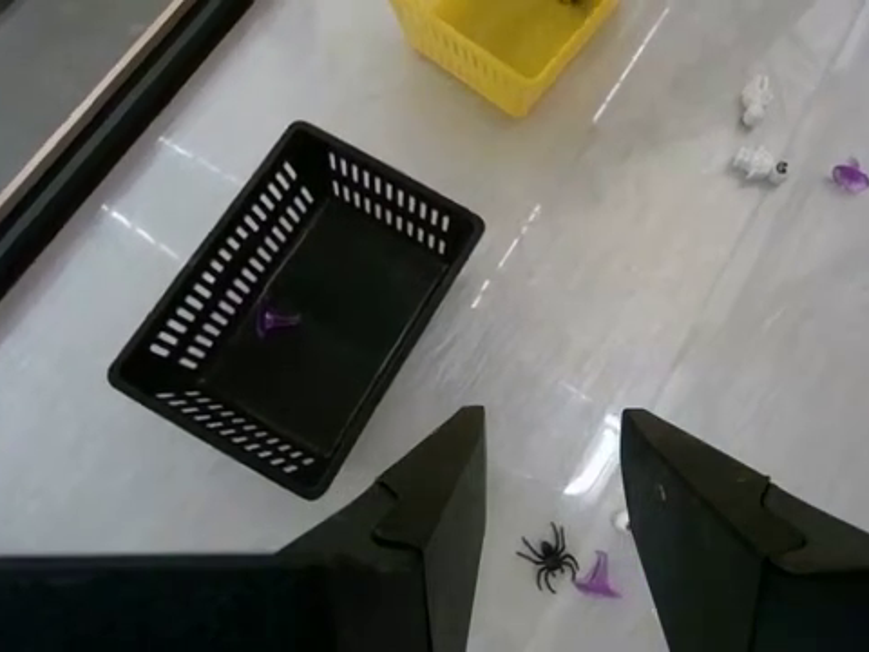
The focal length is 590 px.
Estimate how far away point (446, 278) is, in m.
0.283
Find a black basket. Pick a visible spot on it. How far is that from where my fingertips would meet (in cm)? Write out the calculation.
Where the fingertips would meet: pixel (557, 434), depth ≈ 11.0 cm
Black basket: pixel (210, 308), depth ≈ 29.4 cm
Ahead = object depth - fingertip depth = 29.4 - 11.0 = 18.4 cm
Right of the fingertips ≈ -15.7 cm
Down from the fingertips ≈ -3.1 cm
Distance = √(ahead² + right² + down²) = √(18.4² + (-15.7)² + (-3.1)²) = 24.4 cm
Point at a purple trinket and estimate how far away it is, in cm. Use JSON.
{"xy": [601, 578], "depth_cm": 30.7}
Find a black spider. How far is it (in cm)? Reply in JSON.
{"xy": [551, 551], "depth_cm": 30.8}
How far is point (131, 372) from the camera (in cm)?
26.2
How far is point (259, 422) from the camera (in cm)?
30.5
